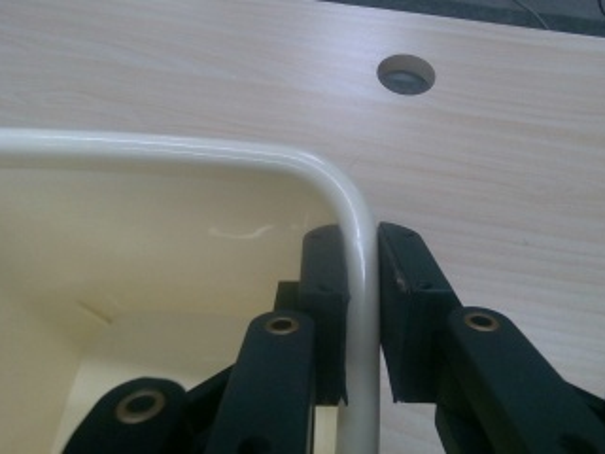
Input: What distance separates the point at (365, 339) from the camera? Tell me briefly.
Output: I'd say 0.088 m.
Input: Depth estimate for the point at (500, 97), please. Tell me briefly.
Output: It's roughly 0.333 m from the lens.
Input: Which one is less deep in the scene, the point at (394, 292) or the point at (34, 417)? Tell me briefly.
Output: The point at (394, 292), I think.
